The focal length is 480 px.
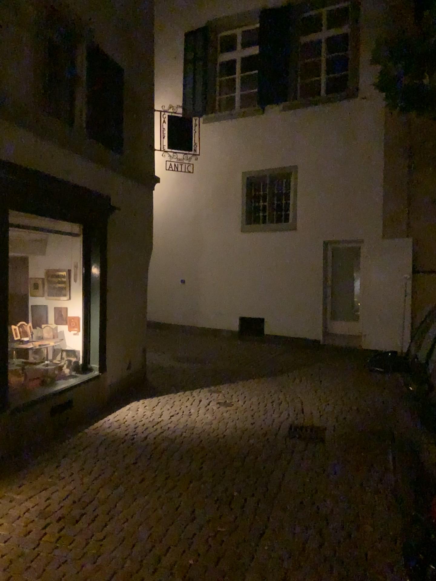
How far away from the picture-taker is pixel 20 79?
13.2 feet

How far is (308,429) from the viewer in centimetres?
496

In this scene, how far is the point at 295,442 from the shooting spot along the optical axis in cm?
460

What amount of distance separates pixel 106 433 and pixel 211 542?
6.35 ft

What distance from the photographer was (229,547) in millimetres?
2852

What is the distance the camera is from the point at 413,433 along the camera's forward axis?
2.16m

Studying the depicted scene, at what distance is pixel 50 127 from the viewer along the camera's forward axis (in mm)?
4473

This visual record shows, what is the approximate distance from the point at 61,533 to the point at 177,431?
1847 millimetres

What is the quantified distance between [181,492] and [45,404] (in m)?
1.74

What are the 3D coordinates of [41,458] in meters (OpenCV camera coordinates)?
(-1.44, 1.42, 3.95)

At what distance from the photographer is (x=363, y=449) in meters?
4.42

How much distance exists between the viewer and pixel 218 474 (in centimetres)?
387

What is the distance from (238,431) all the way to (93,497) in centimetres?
177

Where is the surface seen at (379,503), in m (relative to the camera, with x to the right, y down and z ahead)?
(1.14, 1.55, 3.40)

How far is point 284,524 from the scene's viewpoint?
3137mm

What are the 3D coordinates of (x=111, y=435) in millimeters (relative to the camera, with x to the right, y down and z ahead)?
(-982, 1408, 4492)
